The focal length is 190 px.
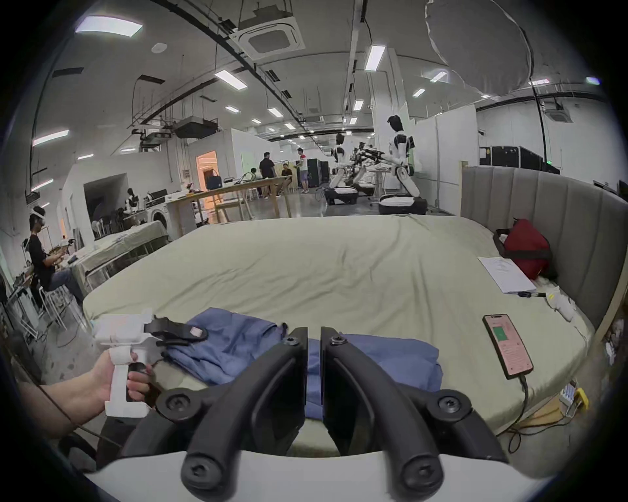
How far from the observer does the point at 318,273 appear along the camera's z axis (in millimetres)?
532

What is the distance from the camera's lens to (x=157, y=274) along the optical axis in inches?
24.23

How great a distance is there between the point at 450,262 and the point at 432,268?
8.6cm

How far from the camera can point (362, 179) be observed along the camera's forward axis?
4820 mm

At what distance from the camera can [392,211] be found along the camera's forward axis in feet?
7.735

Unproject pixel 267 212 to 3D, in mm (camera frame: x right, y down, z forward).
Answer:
(-1066, -880, 4061)

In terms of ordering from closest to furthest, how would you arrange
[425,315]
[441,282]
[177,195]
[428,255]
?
[425,315], [441,282], [428,255], [177,195]

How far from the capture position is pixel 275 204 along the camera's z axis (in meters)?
2.019

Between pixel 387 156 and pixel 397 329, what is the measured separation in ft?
7.669

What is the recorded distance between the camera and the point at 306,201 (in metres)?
4.972

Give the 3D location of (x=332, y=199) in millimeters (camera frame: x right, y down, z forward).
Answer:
(384, -1102, 3828)

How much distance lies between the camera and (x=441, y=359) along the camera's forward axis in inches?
8.96

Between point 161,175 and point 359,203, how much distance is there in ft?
25.041

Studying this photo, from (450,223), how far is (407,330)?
85.9cm

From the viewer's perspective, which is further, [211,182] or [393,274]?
[211,182]

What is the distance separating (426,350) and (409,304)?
0.156 metres

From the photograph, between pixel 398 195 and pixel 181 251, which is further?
pixel 398 195

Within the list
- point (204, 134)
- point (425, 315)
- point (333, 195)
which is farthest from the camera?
point (204, 134)

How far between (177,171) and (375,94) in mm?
7834

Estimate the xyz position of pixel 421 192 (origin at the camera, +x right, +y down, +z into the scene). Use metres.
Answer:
(2.221, -1.225, 3.289)

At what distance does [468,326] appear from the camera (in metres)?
0.270

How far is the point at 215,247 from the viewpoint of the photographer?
2.742 ft

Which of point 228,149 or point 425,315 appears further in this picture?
point 228,149
